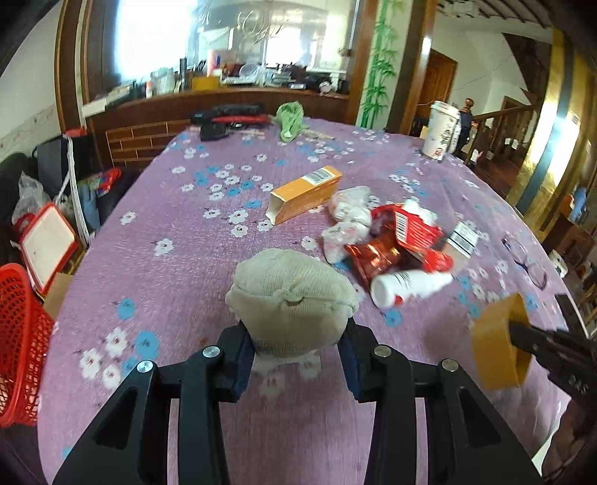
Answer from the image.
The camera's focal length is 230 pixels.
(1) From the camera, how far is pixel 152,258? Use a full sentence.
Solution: From where the picture was taken, pixel 152,258 is about 204 mm away.
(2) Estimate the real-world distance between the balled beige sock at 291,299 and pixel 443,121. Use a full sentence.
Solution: The balled beige sock at 291,299 and pixel 443,121 sit about 685 mm from each other.
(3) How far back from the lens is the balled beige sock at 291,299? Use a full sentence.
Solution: Looking through the camera, the balled beige sock at 291,299 is about 88 mm away.
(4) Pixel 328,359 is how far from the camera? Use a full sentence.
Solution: Pixel 328,359 sits 160 mm from the camera.
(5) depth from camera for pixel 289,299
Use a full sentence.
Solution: In camera coordinates, pixel 289,299 has a depth of 88 mm.
